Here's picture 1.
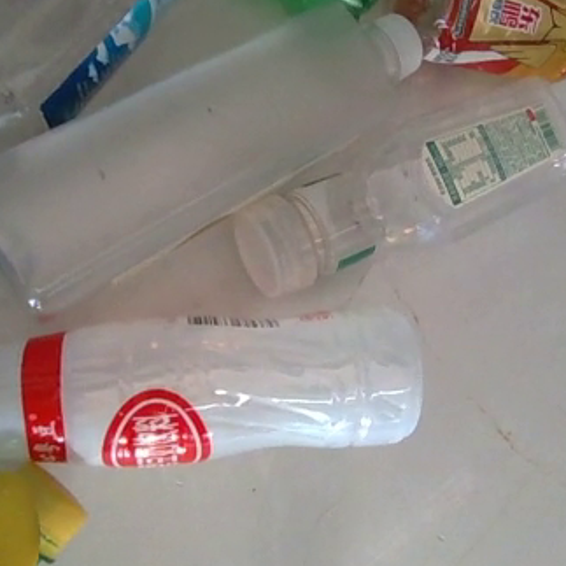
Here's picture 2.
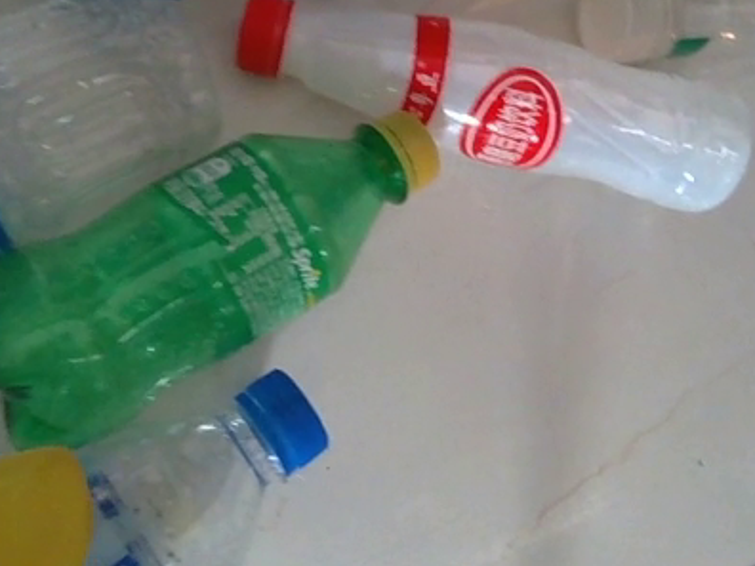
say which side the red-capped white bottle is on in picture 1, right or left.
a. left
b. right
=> a. left
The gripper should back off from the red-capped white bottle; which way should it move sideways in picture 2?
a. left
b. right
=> a. left
